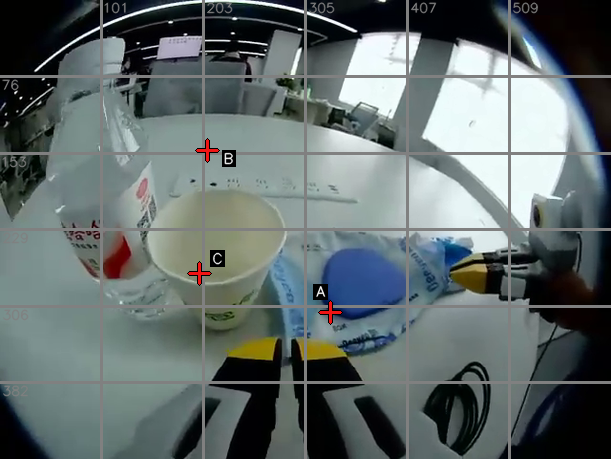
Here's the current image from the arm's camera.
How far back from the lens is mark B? 0.341 m
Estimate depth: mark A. 0.166 m
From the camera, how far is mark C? 0.146 m
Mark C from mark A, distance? 0.115 m
